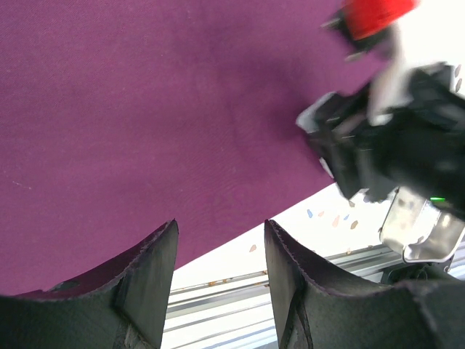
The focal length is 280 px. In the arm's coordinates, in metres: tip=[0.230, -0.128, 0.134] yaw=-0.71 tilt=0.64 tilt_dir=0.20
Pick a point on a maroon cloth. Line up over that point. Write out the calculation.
Maroon cloth: at (149, 113)
Going straight down, the gripper lands at: (170, 161)
Gap right in the picture: about -0.014 m
Gap up in the picture: about 0.043 m
Picture right, in the arm's axes = (cos(yaw), sin(yaw)) = (cos(-0.71), sin(-0.71)) = (0.758, -0.652)
Picture up, in the arm's axes = (-sin(yaw), cos(yaw)) = (0.652, 0.758)
Move = gap right * picture right + gap up * picture up = -0.014 * (0.758, -0.652) + 0.043 * (0.652, 0.758) = (0.017, 0.042) m
Target = tip + move = (0.230, -0.128) + (0.017, 0.042) = (0.247, -0.086) m
Distance to move = sqrt(0.017^2 + 0.042^2) = 0.045 m
Lined up before moving (within 0.02 m)? 0.045 >= 0.02, so no
